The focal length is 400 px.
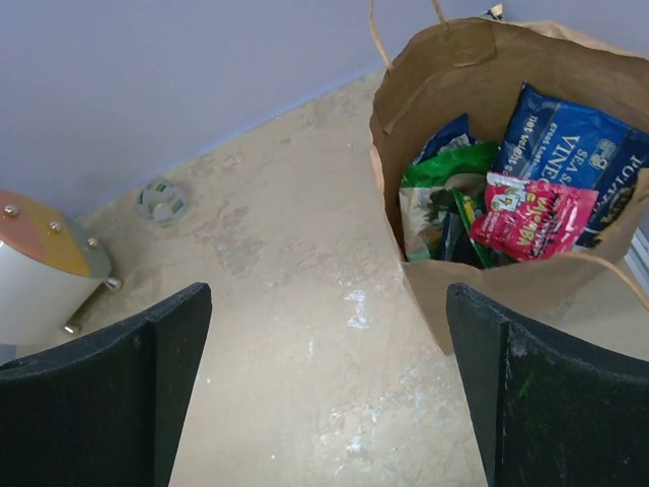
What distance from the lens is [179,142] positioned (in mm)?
830

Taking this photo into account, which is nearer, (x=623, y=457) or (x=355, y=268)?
(x=623, y=457)

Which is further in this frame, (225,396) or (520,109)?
(225,396)

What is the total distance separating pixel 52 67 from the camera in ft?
2.105

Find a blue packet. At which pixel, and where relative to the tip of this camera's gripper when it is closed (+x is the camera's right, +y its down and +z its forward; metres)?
(573,152), offset (0.235, -0.109, 0.231)

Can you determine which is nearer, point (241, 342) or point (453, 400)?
point (453, 400)

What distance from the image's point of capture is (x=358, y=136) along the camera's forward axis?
0.712m

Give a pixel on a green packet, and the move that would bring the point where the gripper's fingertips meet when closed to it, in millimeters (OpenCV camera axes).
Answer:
(446, 167), offset (121, -100, 262)

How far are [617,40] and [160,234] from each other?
0.783 m

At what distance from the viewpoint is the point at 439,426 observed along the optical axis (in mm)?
501

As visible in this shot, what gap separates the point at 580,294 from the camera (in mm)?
496

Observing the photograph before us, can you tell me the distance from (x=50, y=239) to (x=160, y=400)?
730mm

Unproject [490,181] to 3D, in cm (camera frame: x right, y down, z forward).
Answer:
(17.0, -7.2, 42.4)

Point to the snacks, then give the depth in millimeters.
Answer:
(507, 194), 408 millimeters

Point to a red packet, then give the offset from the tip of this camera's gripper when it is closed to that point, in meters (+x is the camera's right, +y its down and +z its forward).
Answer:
(532,217), offset (0.202, -0.047, 0.244)

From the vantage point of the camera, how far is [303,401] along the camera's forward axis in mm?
577

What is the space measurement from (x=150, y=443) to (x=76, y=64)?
0.748 m

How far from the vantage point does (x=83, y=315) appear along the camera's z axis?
0.806m

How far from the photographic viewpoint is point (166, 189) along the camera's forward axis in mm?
806

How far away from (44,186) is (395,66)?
33.03 inches

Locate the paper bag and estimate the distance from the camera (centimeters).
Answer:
[477, 61], 38.8 centimeters

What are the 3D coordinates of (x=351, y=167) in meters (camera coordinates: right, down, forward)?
(0.035, -0.141, 0.693)
